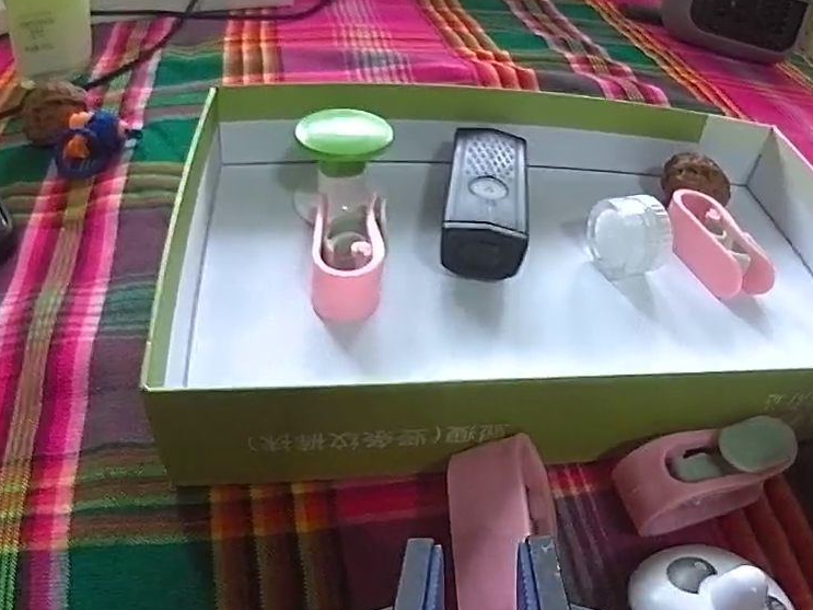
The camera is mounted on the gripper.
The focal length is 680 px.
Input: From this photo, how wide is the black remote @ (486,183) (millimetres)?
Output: Best guess: 26 mm.
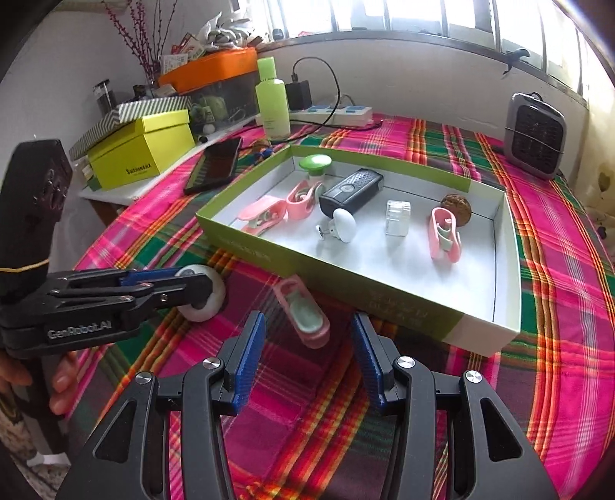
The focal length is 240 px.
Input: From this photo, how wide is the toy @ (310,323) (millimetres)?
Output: Best guess: 18 mm.
